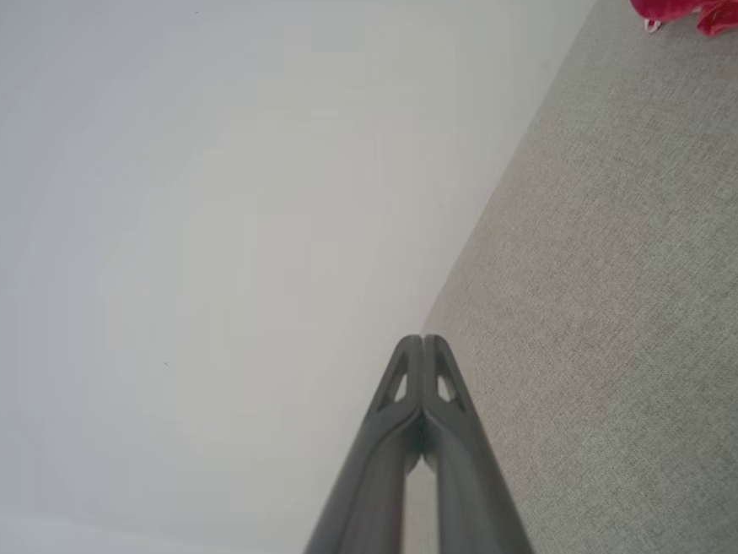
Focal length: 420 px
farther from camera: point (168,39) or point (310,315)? Point (310,315)
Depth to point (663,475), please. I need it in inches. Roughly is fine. About 6 in
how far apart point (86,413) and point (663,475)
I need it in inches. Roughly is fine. About 29 in
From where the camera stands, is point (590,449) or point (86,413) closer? Point (590,449)
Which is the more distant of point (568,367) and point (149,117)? Point (149,117)
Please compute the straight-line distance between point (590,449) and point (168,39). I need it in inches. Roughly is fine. About 21 in
